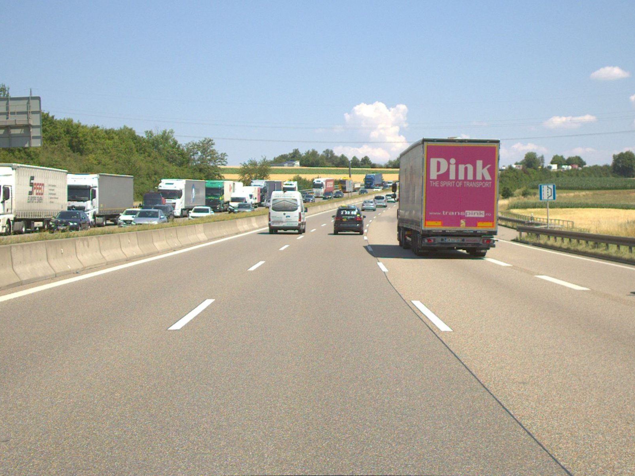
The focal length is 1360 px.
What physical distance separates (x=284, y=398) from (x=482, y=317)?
944 cm

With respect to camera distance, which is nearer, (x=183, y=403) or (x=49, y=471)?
(x=49, y=471)

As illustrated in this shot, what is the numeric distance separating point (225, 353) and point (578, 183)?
56.7 metres

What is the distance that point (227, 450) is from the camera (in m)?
8.80

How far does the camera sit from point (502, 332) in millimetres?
17675

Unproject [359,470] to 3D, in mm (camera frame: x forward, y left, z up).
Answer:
(8144, -253, -1384)

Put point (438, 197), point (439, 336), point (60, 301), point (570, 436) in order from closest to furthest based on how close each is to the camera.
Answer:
point (570, 436) → point (439, 336) → point (60, 301) → point (438, 197)

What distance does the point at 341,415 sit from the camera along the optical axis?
34.0 ft

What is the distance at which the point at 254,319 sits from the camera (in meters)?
19.3

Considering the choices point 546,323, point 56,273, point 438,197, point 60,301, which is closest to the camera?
point 546,323

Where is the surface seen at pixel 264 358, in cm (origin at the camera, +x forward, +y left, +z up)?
(1433, 56, -126)

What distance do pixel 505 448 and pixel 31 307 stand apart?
1354cm

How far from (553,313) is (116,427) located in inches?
491

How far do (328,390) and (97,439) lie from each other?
3020mm

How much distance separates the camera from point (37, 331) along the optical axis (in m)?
17.1

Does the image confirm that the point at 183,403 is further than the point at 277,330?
No

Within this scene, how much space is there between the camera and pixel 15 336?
53.7 feet

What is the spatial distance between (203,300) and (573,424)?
1368cm

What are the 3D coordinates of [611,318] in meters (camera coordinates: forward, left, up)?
(20.14, -4.36, -1.19)

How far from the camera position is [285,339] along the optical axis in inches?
646

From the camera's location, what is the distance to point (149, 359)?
14071 millimetres

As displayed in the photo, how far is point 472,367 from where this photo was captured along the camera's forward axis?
1354 cm

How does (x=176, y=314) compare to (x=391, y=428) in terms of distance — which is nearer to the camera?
(x=391, y=428)
